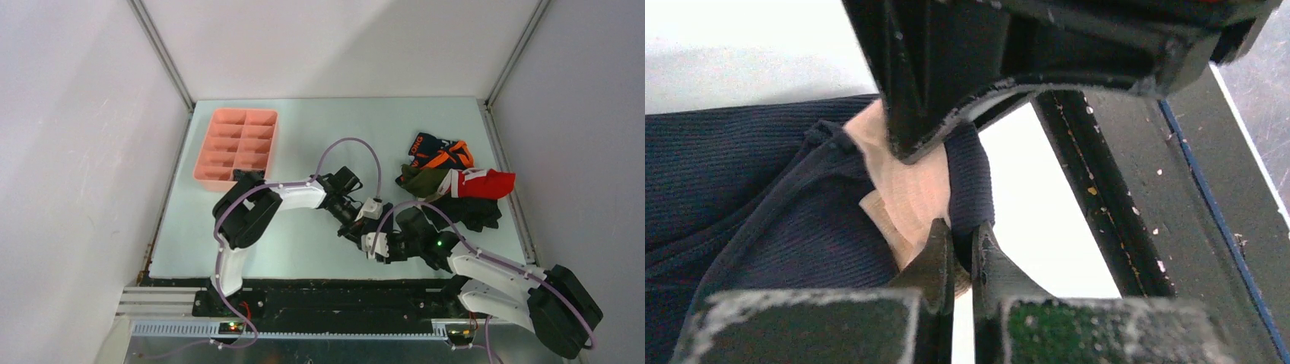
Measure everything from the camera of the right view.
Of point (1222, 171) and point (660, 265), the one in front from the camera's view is point (660, 265).
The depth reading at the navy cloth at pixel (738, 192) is 0.141 meters.
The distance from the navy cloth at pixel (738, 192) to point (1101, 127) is 0.193 meters.
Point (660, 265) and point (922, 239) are 0.091 meters apart.
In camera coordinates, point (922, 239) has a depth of 0.145 meters.
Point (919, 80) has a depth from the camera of 0.115 meters.
